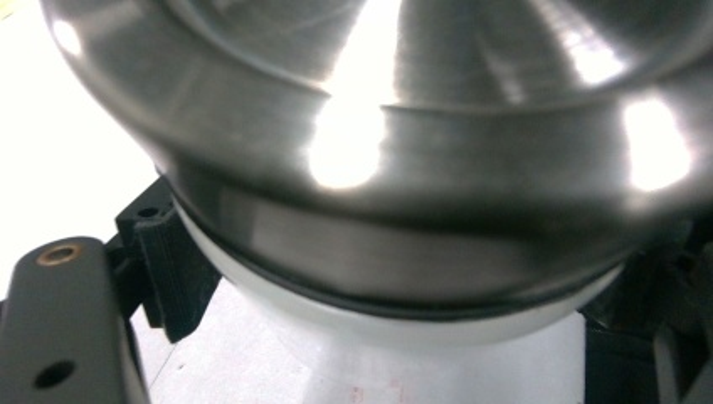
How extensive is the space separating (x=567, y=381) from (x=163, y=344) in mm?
206

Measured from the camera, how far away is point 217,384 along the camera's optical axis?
0.175m

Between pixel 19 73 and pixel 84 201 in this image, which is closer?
pixel 84 201

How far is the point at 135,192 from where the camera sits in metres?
0.232

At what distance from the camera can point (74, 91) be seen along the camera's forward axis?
277 mm

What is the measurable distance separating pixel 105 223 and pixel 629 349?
30.8cm

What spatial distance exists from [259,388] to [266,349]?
1.8cm

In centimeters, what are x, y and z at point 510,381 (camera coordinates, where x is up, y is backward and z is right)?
(-9.0, -18.2, 7.8)

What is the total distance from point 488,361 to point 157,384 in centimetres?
16.4

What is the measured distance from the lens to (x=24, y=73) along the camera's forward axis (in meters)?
0.286

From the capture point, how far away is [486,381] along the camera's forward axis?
0.595ft

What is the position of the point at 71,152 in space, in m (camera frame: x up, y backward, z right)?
(0.033, -0.246, -0.193)

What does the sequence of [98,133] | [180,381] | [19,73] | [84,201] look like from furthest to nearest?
1. [19,73]
2. [98,133]
3. [84,201]
4. [180,381]

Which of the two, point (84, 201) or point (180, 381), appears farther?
point (84, 201)

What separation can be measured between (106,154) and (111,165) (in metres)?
0.012

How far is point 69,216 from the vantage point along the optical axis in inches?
8.70

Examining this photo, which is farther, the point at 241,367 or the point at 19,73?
the point at 19,73

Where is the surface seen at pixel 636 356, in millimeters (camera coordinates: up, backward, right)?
(-83, -193, 151)

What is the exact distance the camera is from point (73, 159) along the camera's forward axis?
9.57 inches

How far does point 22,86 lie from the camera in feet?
0.910

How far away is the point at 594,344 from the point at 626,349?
17mm

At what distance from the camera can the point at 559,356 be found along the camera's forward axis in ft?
0.622

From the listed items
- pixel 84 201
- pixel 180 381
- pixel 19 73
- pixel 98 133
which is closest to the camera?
pixel 180 381
